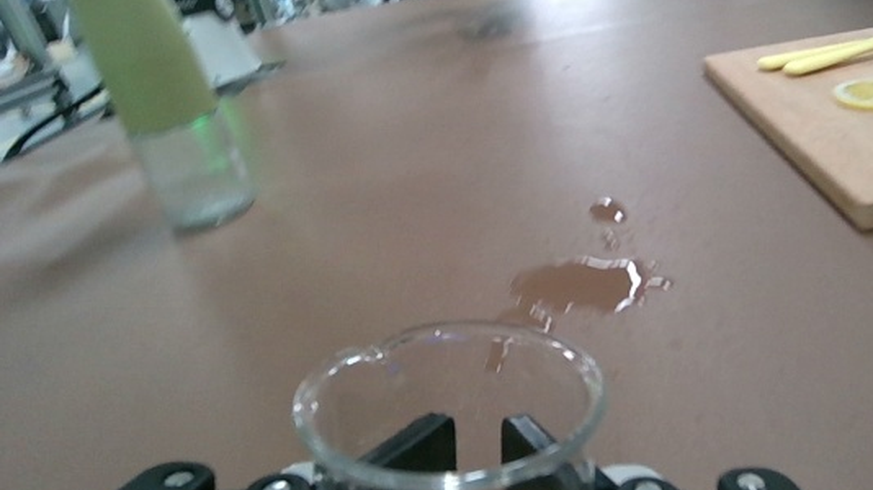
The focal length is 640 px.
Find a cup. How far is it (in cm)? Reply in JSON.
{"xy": [445, 433], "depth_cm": 14.6}
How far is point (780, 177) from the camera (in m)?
0.41
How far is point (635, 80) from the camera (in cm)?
64.7
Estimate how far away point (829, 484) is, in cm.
21.1
